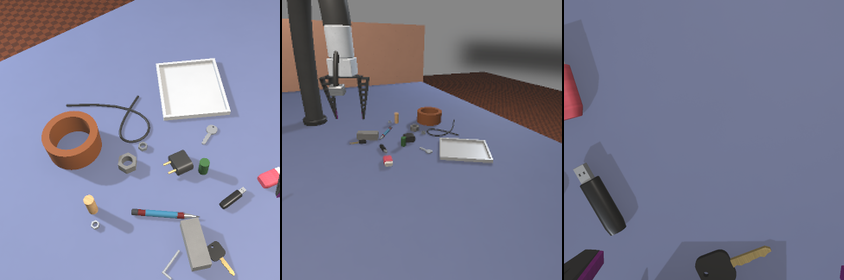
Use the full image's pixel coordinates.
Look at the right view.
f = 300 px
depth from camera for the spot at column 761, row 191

From the lens, the spot at column 761, row 191 is about 20.6 cm away.

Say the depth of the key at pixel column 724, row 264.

From the lens, the key at pixel column 724, row 264 is about 21.4 cm away.

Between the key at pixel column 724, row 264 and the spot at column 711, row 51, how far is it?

The real-world distance between the spot at column 711, row 51 and the key at pixel column 724, row 264 is approximately 14.7 cm.

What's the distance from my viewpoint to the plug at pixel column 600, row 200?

Measured from the camera, the plug at pixel column 600, row 200 is 20.7 cm away.

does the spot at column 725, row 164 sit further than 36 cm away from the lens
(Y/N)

N

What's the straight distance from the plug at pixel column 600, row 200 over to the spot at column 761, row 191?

The Euclidean distance from the plug at pixel column 600, row 200 to the spot at column 761, row 191 measures 11.0 cm.

